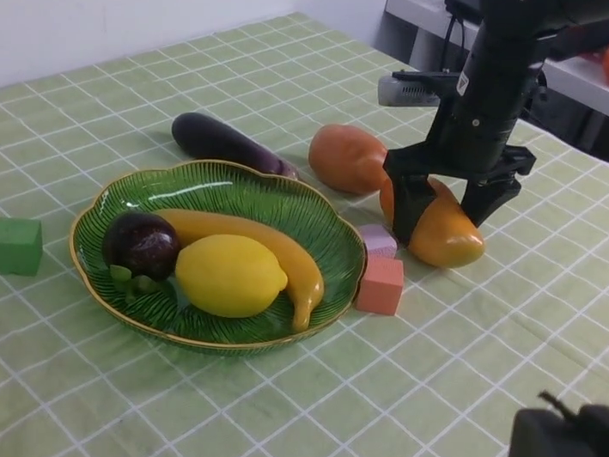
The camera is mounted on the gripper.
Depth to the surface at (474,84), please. 24.4 inches
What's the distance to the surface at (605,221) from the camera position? 32.8 inches
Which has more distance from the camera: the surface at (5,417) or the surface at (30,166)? the surface at (30,166)
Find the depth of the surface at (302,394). 21.9 inches
